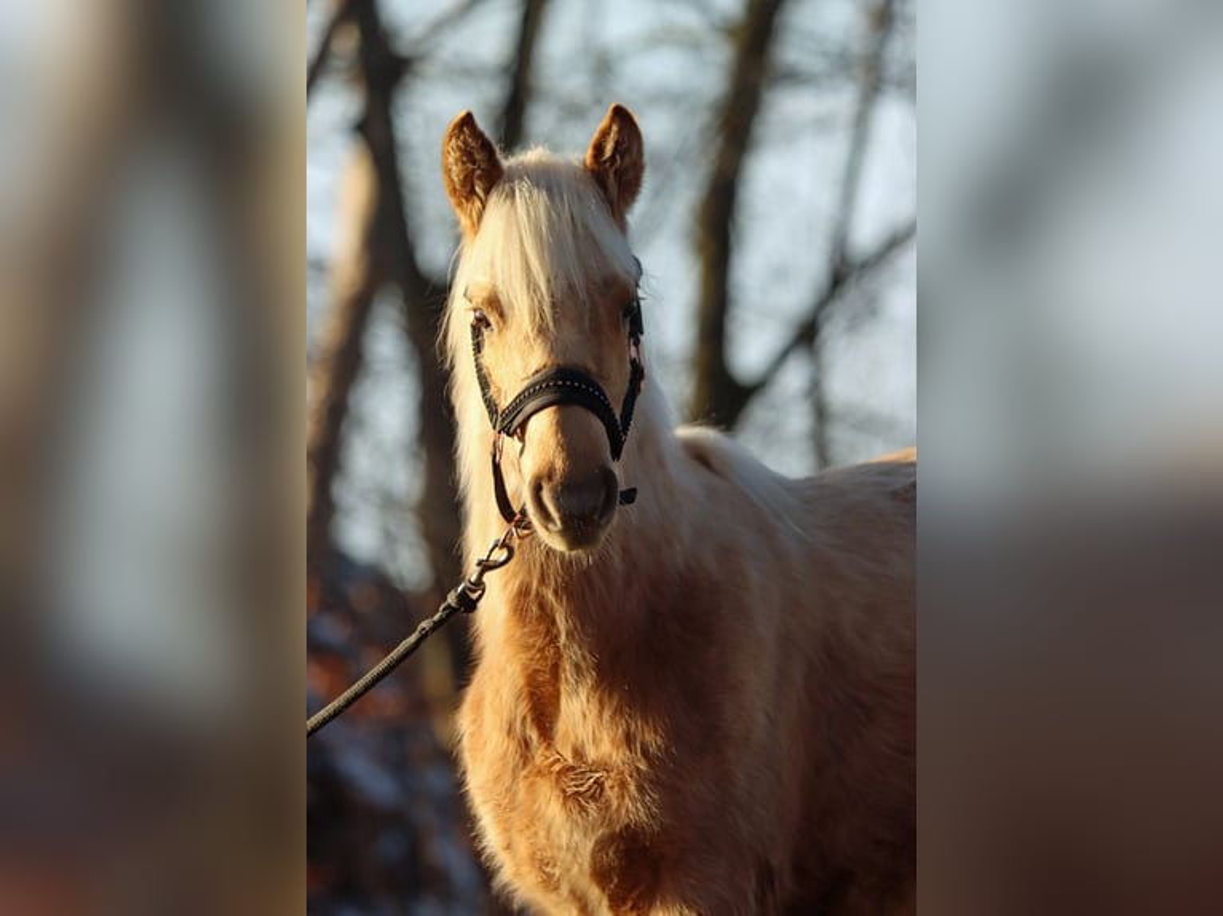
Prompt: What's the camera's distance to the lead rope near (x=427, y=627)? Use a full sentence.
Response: The lead rope near (x=427, y=627) is at a depth of 230 cm.

